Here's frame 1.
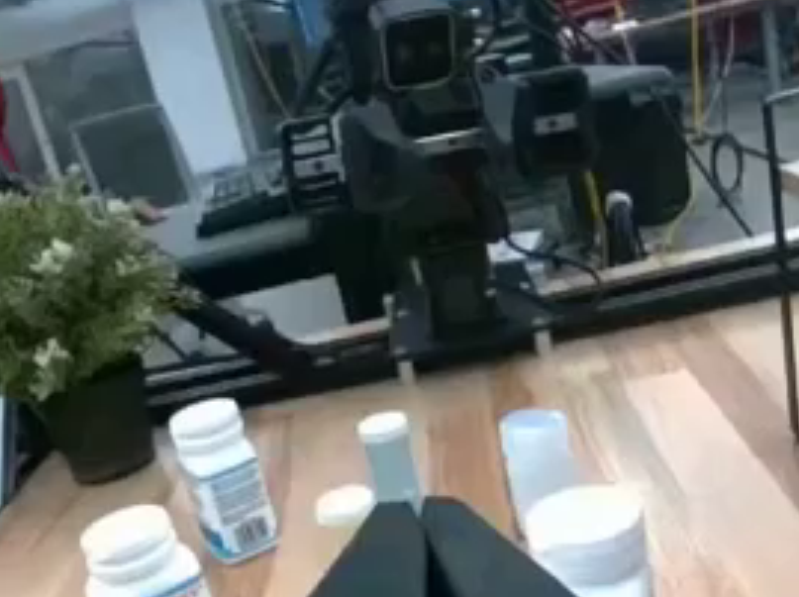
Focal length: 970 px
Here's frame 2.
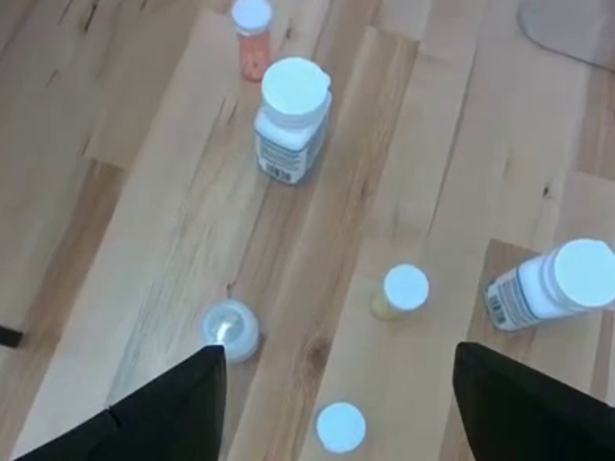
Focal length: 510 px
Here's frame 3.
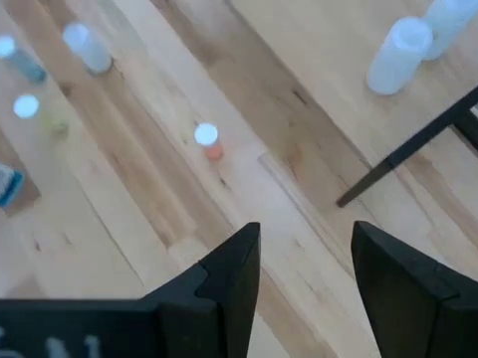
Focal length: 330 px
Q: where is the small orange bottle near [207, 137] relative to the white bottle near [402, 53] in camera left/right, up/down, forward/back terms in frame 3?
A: Left: 169 mm, down: 46 mm, forward: 126 mm
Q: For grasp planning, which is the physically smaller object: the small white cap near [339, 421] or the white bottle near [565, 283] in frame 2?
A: The small white cap
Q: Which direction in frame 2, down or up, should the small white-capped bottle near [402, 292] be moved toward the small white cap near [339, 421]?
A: Down
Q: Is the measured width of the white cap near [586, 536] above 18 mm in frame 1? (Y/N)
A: Y
